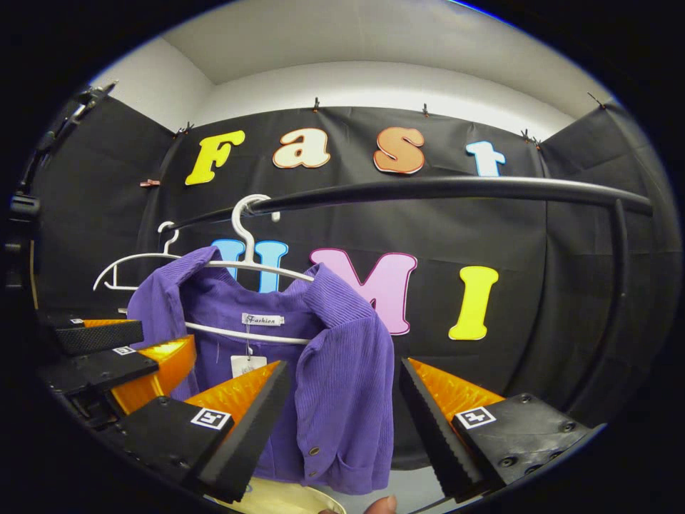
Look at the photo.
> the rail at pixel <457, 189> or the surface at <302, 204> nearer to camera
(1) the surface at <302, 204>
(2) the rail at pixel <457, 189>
2
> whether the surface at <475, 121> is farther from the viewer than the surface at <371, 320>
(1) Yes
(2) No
1
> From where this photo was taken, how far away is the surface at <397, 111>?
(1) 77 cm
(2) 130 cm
1
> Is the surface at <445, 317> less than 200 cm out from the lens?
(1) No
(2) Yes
2
